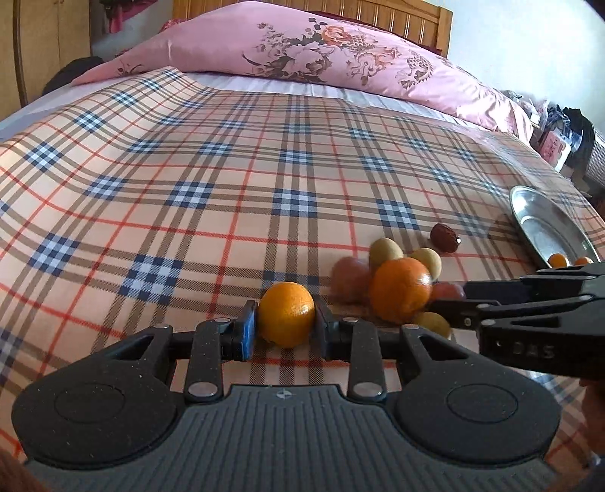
What depth does the camera see the point at (115, 391) at? Measure in inches. No need to be exact. Leave out the unit.
2
Which of these is closer to the viewer: the pink pillow at pixel (340, 45) or the point at (370, 222)?
point at (370, 222)
how far away is the checked bed cover at pixel (182, 211) from the camera in this shot
Measure in inches. No need to be exact. Leave out the unit.
9
Can you tell how far the point at (141, 124) is from the camera? Measure in inches. No need to be exact. Leave out the unit.
14
The point at (271, 157) is it farther from camera than the small orange at pixel (287, 313)?
yes
How far off is the point at (131, 346) from whoever took this picture? Measure in inches. No need to be exact. Leave out the unit.
3
distance from the checked bed cover at pixel (182, 211) to the small orange at pixel (287, 313)? Measure in inches. No need to be exact. Leave out the unit.
6
i need the depth for the point at (183, 103)
Measure in inches. No need to be exact. Leave out the unit.
18
